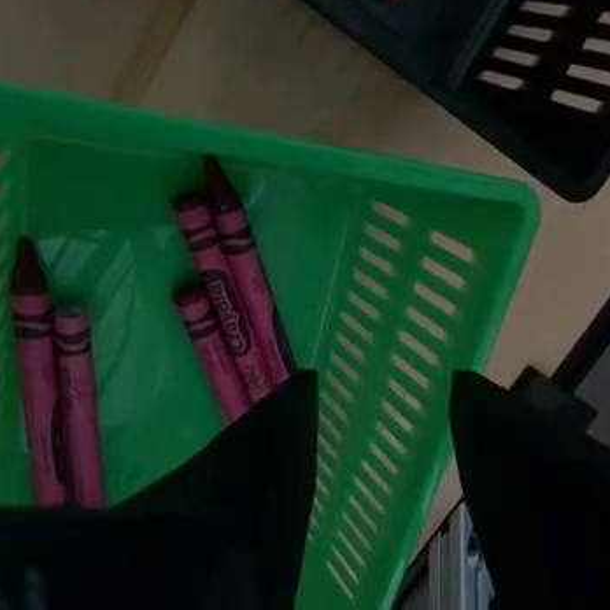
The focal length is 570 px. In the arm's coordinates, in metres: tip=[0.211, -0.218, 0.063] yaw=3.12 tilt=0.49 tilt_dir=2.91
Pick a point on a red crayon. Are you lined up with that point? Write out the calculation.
Red crayon: pixel (74, 328)
Going straight down, the gripper lands at: (274, 284)
Error right in the image ≈ -0.052 m
Error up in the image ≈ -0.002 m
Image right, in the arm's axes = (cos(yaw), sin(yaw)) = (cos(3.12), sin(3.12)) = (-1.000, 0.022)
Image up, in the arm's axes = (-sin(yaw), cos(yaw)) = (-0.022, -1.000)
Move = error right × image right + error up × image up = -0.052 × (-1.000, 0.022) + (-0.002) × (-0.022, -1.000) = (0.052, 0.001) m
Target = tip + move = (0.211, -0.218) + (0.052, 0.001) = (0.263, -0.217) m
Length of the move = √(0.052² + 0.001²) = 0.052 m
Lined up (within 0.02 m)? 0.052 ≥ 0.02, so no
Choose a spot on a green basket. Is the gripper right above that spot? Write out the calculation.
Green basket: pixel (393, 235)
Going straight down, the gripper lands at: (274, 284)
Error right in the image ≈ 0.031 m
Error up in the image ≈ 0.013 m
Image right, in the arm's axes = (cos(yaw), sin(yaw)) = (cos(3.12), sin(3.12)) = (-1.000, 0.022)
Image up, in the arm's axes = (-sin(yaw), cos(yaw)) = (-0.022, -1.000)
Move = error right × image right + error up × image up = 0.031 × (-1.000, 0.022) + 0.013 × (-0.022, -1.000) = (-0.031, -0.012) m
Target = tip + move = (0.211, -0.218) + (-0.031, -0.012) = (0.180, -0.230) m
Length of the move = √((-0.031)² + (-0.012)²) = 0.033 m
Lined up (within 0.02 m)? 0.033 ≥ 0.02, so no
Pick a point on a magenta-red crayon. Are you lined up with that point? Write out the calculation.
Magenta-red crayon: pixel (190, 295)
Going straight down, the gripper lands at: (274, 284)
Error right in the image ≈ -0.023 m
Error up in the image ≈ 0.001 m
Image right, in the arm's axes = (cos(yaw), sin(yaw)) = (cos(3.12), sin(3.12)) = (-1.000, 0.022)
Image up, in the arm's axes = (-sin(yaw), cos(yaw)) = (-0.022, -1.000)
Move = error right × image right + error up × image up = -0.023 × (-1.000, 0.022) + 0.001 × (-0.022, -1.000) = (0.023, -0.002) m
Target = tip + move = (0.211, -0.218) + (0.023, -0.002) = (0.234, -0.220) m
Length of the move = √(0.023² + (-0.002)²) = 0.023 m
Lined up (within 0.02 m)? 0.023 ≥ 0.02, so no
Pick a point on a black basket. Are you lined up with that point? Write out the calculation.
Black basket: pixel (546, 56)
Going straight down, the gripper lands at: (274, 284)
Error right in the image ≈ 0.068 m
Error up in the image ≈ 0.057 m
Image right, in the arm's axes = (cos(yaw), sin(yaw)) = (cos(3.12), sin(3.12)) = (-1.000, 0.022)
Image up, in the arm's axes = (-sin(yaw), cos(yaw)) = (-0.022, -1.000)
Move = error right × image right + error up × image up = 0.068 × (-1.000, 0.022) + 0.057 × (-0.022, -1.000) = (-0.069, -0.056) m
Target = tip + move = (0.211, -0.218) + (-0.069, -0.056) = (0.142, -0.274) m
Length of the move = √((-0.069)² + (-0.056)²) = 0.089 m
Lined up (within 0.02 m)? 0.089 ≥ 0.02, so no
